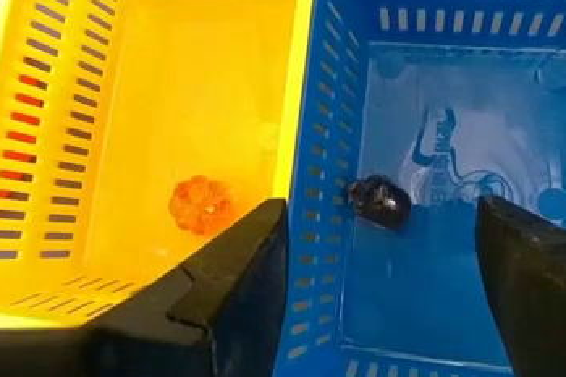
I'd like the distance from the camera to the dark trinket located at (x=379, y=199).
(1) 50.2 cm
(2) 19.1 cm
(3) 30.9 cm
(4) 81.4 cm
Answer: (2) 19.1 cm
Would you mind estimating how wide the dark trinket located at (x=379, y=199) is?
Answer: 1.6 cm.
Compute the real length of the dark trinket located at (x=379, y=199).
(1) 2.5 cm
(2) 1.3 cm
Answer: (1) 2.5 cm
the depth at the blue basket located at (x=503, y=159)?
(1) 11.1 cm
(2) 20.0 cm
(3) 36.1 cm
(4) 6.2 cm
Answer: (2) 20.0 cm
